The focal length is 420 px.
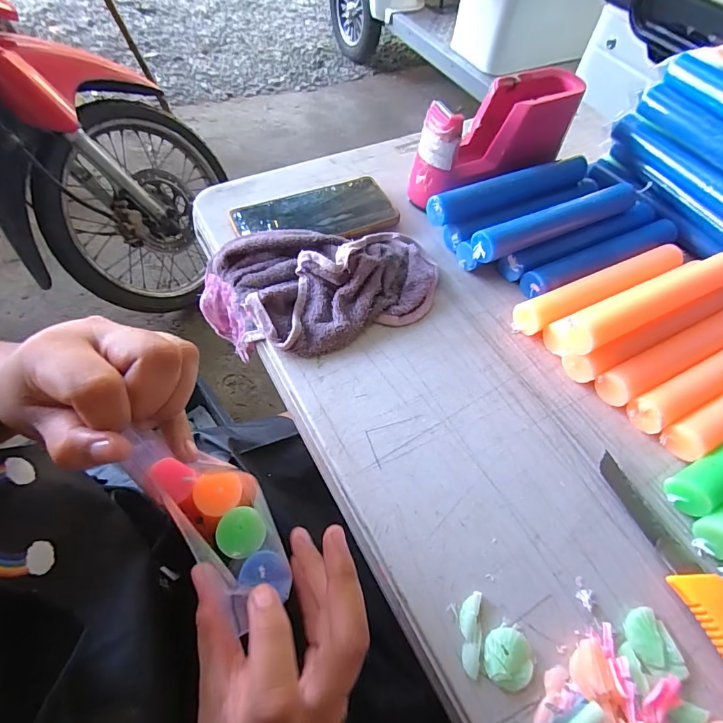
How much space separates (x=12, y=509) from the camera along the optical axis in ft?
0.75

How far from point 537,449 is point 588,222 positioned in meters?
0.25

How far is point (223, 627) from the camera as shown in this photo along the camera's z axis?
21.4 centimetres

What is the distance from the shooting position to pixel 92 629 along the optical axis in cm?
22.2

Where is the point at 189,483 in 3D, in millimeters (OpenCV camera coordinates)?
(-106, 75, 258)

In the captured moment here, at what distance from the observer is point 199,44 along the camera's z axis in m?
2.10

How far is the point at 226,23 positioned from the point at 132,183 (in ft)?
6.14

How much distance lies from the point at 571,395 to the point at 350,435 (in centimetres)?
19.0

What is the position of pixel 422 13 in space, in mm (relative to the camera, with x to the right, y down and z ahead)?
(291, -1650, 1972)

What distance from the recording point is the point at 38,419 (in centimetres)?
18.9

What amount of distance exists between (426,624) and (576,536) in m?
0.12

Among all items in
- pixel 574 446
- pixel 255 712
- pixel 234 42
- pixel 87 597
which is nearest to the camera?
pixel 255 712

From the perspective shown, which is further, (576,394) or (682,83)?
(682,83)

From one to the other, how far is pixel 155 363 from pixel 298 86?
2.26 metres

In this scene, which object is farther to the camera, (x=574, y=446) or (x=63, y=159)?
(x=63, y=159)

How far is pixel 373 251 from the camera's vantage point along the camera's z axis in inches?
14.70

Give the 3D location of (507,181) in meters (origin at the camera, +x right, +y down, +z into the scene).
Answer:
(0.148, -0.182, 0.419)

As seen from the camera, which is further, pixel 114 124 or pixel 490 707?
pixel 114 124

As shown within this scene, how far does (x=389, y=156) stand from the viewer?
1.699 ft

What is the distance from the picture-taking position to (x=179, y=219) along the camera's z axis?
45.00 inches

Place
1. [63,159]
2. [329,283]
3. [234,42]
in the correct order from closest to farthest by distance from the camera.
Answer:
[329,283] → [63,159] → [234,42]

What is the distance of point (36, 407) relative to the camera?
188 millimetres

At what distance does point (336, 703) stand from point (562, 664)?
148mm
